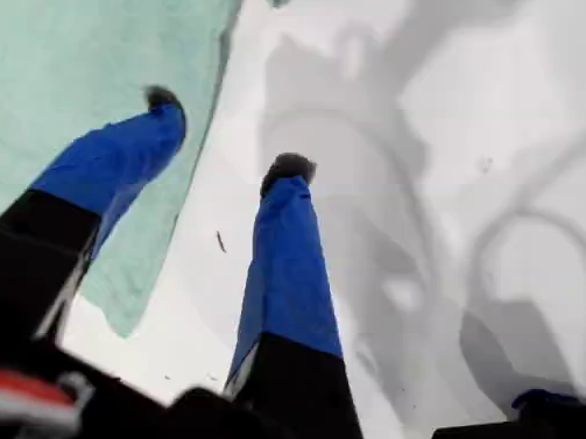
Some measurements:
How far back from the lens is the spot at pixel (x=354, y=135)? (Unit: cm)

27.1 centimeters

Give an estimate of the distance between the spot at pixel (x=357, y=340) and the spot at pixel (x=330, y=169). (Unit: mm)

91 millimeters

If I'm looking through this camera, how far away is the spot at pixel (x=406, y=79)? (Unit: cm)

25.4 centimeters

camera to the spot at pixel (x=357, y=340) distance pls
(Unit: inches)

11.8 inches

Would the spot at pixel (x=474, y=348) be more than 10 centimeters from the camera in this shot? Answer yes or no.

yes

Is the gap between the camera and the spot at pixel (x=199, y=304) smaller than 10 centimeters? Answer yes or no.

no

